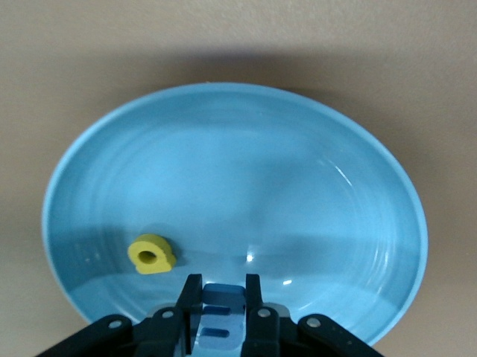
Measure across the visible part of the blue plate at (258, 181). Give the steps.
True size ~ 17.8 cm
Opposite edges: (46, 192), (425, 223)
Size in pixels = sqrt((425 - 46)**2 + (223 - 192)**2) = 380 px
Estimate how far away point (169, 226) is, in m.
0.17
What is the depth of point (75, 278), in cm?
16.9
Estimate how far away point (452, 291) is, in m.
0.18
